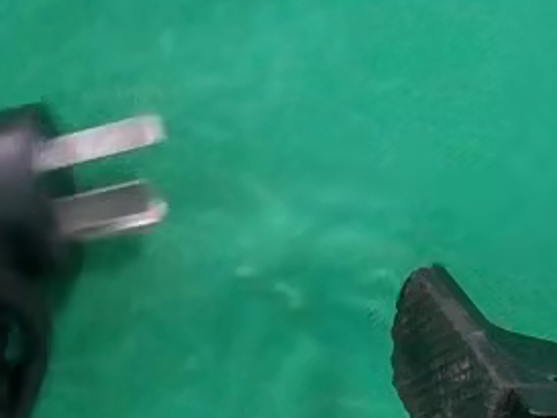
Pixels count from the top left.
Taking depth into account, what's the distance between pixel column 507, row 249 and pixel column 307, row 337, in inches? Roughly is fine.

2 inches

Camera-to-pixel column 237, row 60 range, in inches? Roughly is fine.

8 inches

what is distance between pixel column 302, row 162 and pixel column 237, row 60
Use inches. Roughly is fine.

1 inch

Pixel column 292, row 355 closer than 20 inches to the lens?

yes

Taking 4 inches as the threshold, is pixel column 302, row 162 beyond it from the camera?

yes

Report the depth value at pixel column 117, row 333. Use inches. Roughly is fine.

8 inches

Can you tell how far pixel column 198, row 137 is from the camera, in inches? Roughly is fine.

8 inches

